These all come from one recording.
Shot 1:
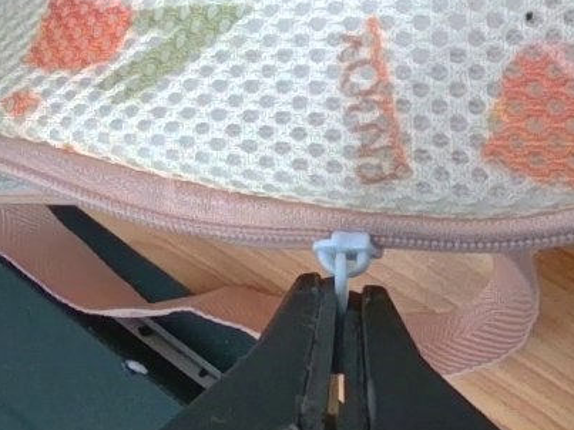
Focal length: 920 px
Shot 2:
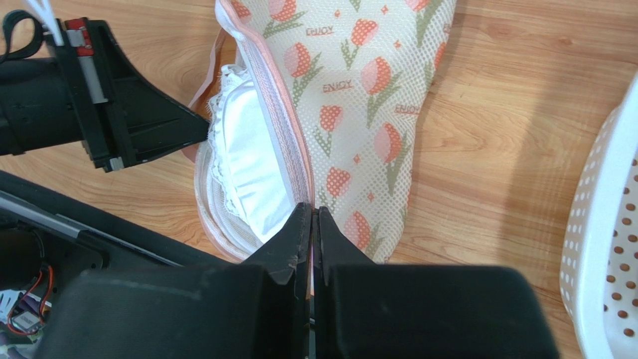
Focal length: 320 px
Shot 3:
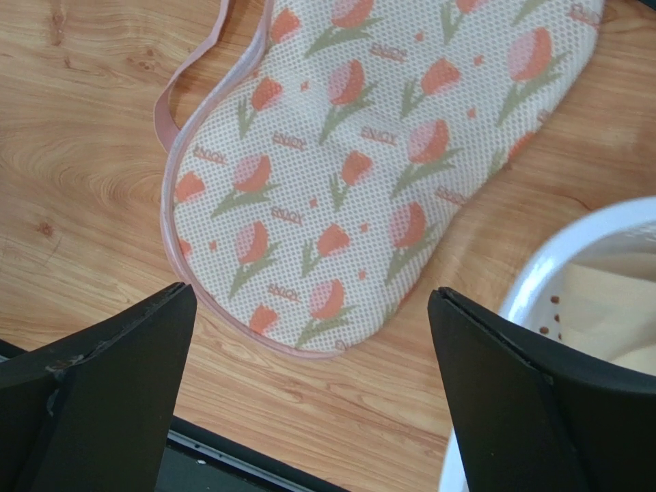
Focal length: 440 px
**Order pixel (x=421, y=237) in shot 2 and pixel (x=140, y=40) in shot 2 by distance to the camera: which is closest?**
It looks like pixel (x=421, y=237) in shot 2 is nearer.

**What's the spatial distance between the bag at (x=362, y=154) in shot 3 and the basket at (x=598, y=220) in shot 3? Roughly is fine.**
It's about 13 cm.

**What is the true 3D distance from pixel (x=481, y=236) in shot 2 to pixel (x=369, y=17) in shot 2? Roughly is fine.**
Somewhere around 20 cm.

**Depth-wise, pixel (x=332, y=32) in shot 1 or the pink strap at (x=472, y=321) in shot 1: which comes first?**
Pixel (x=332, y=32) in shot 1 is closer.

